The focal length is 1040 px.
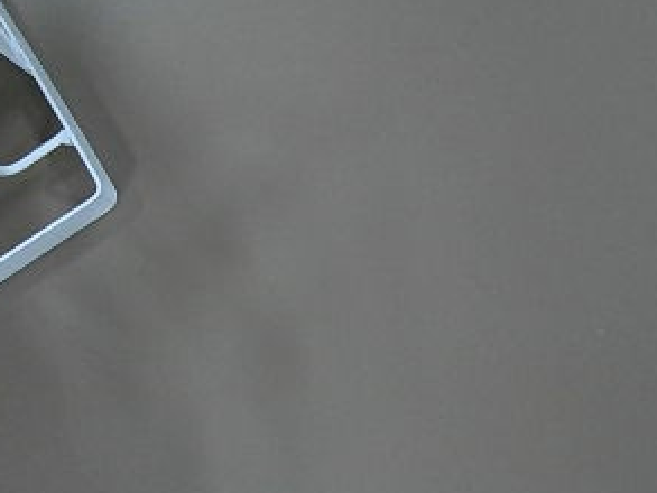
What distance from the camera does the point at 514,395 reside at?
1.105 feet

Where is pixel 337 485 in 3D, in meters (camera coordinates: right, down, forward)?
(0.003, 0.079, 0.342)

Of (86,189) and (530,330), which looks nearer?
(530,330)

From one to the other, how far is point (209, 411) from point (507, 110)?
0.14 metres

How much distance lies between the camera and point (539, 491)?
0.33 metres

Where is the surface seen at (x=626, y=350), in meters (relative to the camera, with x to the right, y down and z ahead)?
(0.097, 0.034, 0.332)

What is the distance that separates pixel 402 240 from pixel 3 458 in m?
0.16

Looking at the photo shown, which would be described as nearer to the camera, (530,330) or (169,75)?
(530,330)

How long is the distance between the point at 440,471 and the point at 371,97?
131 mm

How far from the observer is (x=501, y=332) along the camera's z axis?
341 millimetres

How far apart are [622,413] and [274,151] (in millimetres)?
148

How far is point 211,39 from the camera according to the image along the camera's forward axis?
381mm

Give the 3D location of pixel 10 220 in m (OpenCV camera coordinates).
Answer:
(-0.112, -0.009, 0.380)

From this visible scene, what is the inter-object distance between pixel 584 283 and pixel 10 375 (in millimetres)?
200

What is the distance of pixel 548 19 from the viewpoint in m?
0.36

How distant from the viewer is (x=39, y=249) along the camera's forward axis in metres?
0.37

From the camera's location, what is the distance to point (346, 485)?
342 millimetres

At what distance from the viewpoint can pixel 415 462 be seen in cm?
33.9

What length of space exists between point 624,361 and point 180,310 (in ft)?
0.50

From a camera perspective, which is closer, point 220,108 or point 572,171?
point 572,171

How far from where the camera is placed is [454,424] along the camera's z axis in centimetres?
33.9
